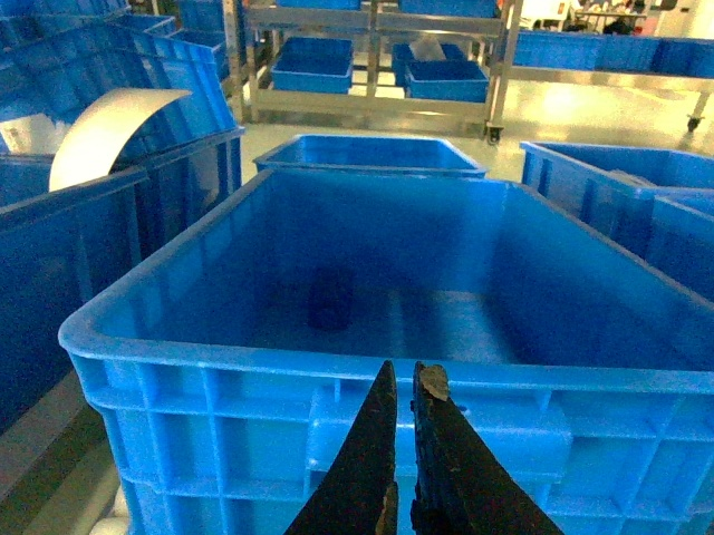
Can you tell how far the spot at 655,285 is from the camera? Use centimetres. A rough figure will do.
28 centimetres

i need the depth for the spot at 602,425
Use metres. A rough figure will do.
0.19 metres

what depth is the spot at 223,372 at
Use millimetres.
179 millimetres

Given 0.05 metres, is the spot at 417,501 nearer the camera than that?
No

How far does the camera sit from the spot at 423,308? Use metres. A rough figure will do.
0.57 metres

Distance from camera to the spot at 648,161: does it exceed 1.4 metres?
No

